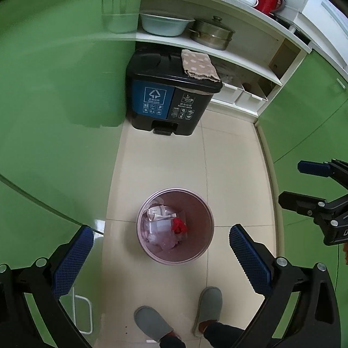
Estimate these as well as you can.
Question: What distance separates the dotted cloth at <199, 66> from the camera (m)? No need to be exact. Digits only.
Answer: 0.60

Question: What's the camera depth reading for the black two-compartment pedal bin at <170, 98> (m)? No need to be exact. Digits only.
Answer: 0.67

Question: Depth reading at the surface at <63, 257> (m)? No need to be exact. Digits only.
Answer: 0.06

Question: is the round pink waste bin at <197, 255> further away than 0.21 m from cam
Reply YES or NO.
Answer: YES

